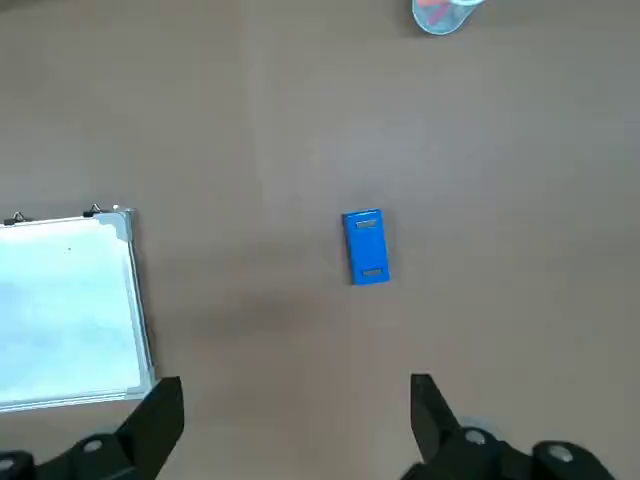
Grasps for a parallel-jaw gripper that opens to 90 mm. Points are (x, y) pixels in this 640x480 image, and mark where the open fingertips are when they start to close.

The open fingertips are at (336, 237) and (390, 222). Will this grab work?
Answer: Yes

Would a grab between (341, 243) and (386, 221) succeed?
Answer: Yes

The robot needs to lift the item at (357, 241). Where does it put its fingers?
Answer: [[341, 250], [390, 242]]

